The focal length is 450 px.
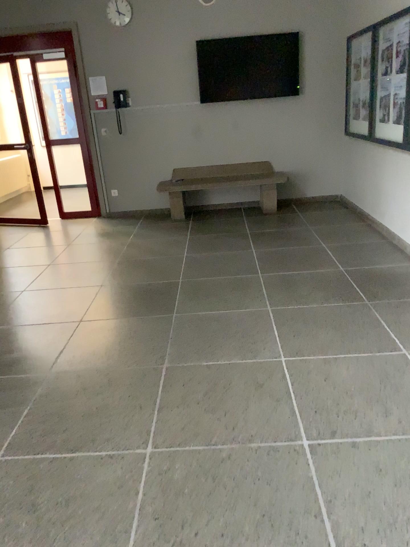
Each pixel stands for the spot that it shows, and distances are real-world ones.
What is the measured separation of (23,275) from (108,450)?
9.13 ft

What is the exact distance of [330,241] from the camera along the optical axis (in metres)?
4.59

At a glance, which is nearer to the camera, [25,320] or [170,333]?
[170,333]

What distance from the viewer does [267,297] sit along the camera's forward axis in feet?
11.3

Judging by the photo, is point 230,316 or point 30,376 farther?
point 230,316

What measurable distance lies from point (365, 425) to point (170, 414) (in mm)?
904

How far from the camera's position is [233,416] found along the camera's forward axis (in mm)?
2168

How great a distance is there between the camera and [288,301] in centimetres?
335

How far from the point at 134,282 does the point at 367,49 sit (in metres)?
3.34

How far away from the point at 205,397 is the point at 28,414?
2.97 ft

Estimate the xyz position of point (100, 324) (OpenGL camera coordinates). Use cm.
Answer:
(-74, -41, -322)

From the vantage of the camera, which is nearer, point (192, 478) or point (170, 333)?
point (192, 478)

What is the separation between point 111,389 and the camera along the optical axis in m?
2.46

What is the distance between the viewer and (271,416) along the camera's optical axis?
2.14 meters

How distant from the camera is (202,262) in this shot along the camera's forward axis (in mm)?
4297

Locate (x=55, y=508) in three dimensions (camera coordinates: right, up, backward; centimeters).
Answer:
(-57, -93, -174)

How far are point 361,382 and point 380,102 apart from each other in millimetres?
3231

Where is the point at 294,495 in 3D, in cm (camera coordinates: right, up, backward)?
(34, -86, -171)

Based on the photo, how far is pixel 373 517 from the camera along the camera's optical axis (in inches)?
62.8

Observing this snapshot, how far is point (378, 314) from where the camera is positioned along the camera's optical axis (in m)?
3.03

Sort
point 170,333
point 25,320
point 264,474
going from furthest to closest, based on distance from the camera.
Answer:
point 25,320
point 170,333
point 264,474

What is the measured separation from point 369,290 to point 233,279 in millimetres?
1092

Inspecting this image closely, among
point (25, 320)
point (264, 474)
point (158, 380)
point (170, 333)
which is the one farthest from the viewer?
point (25, 320)
